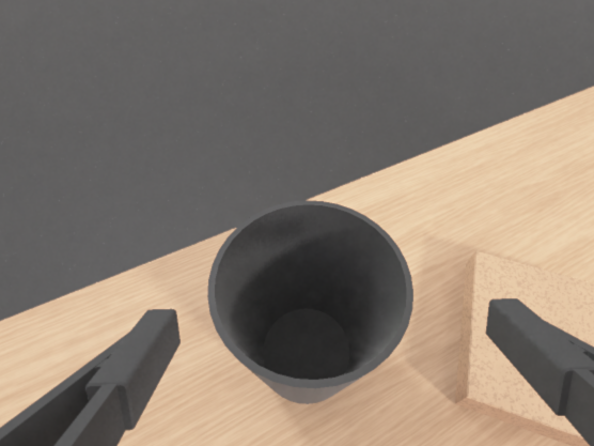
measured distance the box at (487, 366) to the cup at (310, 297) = 0.117 metres
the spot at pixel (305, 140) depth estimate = 1.731 metres
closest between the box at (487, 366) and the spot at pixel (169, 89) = the box at (487, 366)
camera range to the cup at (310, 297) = 0.250 metres
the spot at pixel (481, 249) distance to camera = 0.294 metres
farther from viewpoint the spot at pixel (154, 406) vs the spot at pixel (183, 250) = the spot at pixel (183, 250)
